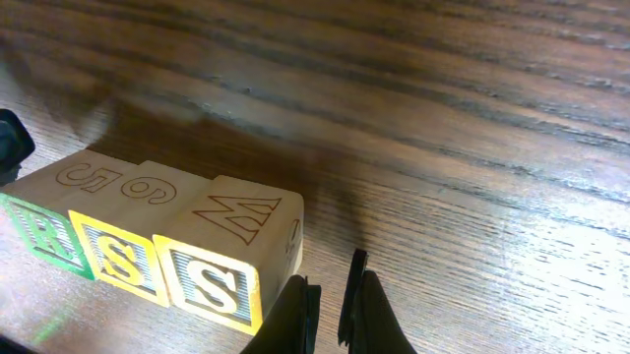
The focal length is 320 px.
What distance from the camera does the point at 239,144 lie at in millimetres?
96

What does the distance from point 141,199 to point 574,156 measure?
0.365 feet

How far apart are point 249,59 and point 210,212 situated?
0.138 ft

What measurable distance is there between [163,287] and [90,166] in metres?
0.05

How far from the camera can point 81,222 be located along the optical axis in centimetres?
9.0

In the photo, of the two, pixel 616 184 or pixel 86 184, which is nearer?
pixel 616 184

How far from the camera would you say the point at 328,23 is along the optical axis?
0.07 metres

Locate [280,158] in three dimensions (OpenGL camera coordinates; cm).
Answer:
(-0.9, 0.5, -9.4)

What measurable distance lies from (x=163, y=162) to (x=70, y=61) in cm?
4.3

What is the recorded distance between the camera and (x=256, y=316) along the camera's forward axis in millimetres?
84

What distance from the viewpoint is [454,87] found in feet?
0.23

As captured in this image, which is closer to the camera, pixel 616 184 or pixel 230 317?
pixel 616 184

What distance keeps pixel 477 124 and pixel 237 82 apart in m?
0.06

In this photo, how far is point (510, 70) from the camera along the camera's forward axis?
0.211 ft

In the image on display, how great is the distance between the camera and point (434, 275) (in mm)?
97

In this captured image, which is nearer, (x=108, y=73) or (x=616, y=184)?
(x=616, y=184)

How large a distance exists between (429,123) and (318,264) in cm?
6.2

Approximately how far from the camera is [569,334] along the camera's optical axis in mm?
92

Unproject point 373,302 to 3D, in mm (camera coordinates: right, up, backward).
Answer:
(14, -28, -71)

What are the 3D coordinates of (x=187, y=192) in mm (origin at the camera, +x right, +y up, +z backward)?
(-39, -5, -99)

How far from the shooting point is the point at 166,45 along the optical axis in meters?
0.09
